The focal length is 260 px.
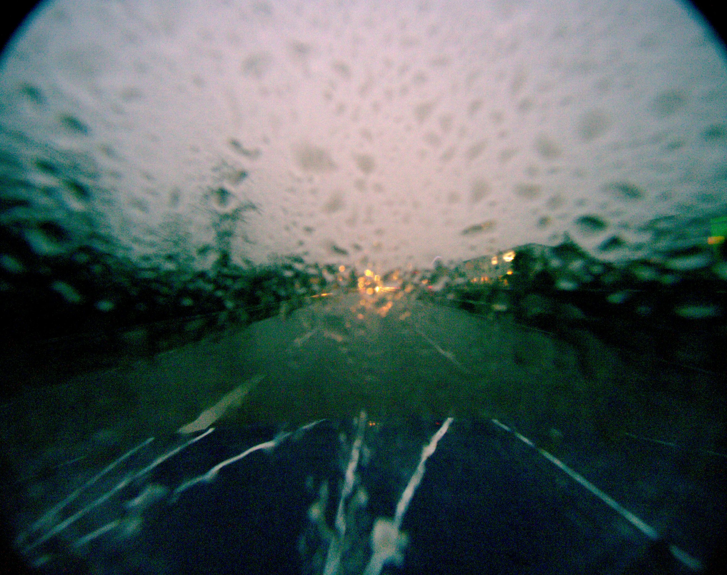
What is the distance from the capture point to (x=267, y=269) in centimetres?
5920

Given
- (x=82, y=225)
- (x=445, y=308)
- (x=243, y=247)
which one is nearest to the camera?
(x=445, y=308)

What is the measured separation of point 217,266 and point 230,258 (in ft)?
4.66

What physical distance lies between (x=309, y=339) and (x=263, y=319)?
799 centimetres

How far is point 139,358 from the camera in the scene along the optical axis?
6964 millimetres

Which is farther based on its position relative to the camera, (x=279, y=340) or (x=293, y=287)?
(x=293, y=287)

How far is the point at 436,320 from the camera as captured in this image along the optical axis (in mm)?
12050

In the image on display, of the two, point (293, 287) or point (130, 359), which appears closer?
point (130, 359)

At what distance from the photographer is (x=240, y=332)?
1083cm

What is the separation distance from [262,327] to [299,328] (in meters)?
2.10

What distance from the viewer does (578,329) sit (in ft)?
25.9

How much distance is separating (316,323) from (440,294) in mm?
13045

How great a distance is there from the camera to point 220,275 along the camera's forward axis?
2595cm

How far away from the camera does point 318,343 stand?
796 centimetres

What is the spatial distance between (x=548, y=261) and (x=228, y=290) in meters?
76.1

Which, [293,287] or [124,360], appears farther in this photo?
[293,287]

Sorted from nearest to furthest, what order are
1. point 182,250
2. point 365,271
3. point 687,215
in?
point 365,271 → point 687,215 → point 182,250

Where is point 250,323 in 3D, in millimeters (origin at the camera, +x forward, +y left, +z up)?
(13575, 6112, -1768)

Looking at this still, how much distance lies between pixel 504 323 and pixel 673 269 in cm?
1744

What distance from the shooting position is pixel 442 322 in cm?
1154

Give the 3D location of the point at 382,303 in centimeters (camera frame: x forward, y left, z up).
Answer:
(2544, -178, -126)

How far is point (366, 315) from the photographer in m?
14.7

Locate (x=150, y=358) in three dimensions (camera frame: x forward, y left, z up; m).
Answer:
(7.04, 5.91, -1.87)
